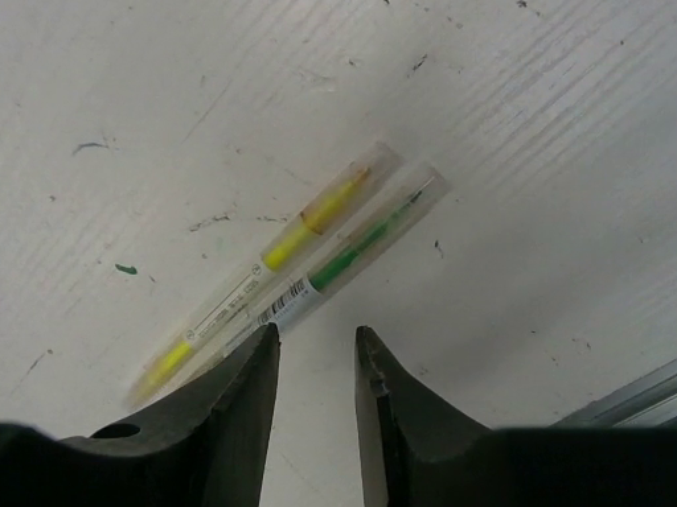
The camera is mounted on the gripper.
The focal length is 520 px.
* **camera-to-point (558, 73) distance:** 14.0cm
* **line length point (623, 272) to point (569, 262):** 1.7cm
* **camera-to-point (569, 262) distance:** 16.3cm
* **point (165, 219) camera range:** 17.8cm
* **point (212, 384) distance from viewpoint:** 9.9cm
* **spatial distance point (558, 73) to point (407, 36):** 4.1cm
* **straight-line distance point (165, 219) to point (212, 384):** 9.4cm
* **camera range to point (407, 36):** 14.2cm
